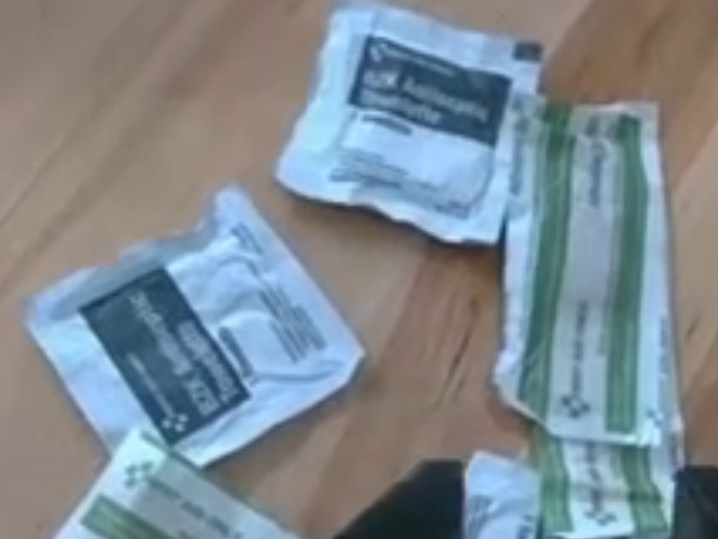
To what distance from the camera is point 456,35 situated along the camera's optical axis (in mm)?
269

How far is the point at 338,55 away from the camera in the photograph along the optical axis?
26.5 centimetres

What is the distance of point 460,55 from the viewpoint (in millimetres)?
267

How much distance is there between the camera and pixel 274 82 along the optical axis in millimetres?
262

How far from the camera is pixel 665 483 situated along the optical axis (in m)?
0.230

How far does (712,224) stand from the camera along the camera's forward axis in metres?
0.260

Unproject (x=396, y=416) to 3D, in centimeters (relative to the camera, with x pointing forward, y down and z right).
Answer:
(23.5, 3.2, 0.9)

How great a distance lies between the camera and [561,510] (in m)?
0.225

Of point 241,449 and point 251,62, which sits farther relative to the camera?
point 251,62

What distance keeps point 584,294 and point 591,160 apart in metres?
0.034

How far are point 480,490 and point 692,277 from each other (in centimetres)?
7.5

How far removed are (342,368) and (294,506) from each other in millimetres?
31

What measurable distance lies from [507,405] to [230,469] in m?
0.060

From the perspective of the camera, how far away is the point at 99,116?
25.5 centimetres

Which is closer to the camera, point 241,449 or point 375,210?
point 241,449

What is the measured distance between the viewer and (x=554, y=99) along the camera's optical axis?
269 mm

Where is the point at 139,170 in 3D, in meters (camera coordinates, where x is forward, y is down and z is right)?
(0.251, -0.022, -0.048)

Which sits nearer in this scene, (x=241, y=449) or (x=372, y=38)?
(x=241, y=449)

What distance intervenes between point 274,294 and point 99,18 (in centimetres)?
8.0

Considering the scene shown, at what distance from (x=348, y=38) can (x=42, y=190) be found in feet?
0.259

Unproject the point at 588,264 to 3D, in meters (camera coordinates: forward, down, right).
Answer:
(0.247, -0.001, 0.053)
